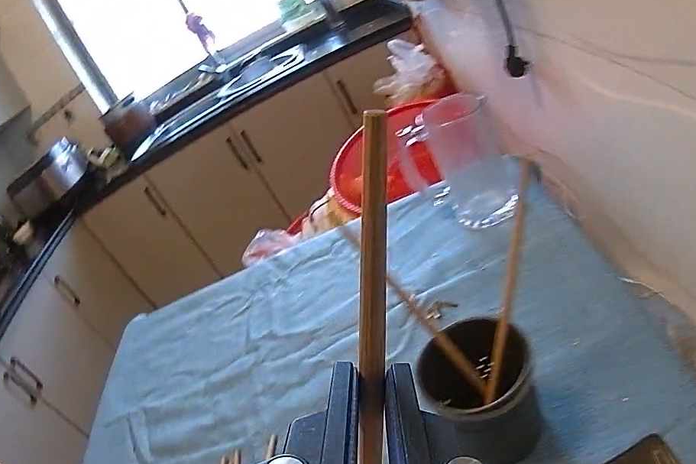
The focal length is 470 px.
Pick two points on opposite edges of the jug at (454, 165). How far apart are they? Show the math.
Real size ~ 16.3 cm
Edges: (432, 104), (477, 228)
Size in the image = sqrt((477 - 432)**2 + (228 - 104)**2) = 132 px
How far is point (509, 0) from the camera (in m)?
0.613
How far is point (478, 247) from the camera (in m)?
0.541
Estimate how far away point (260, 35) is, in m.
1.899
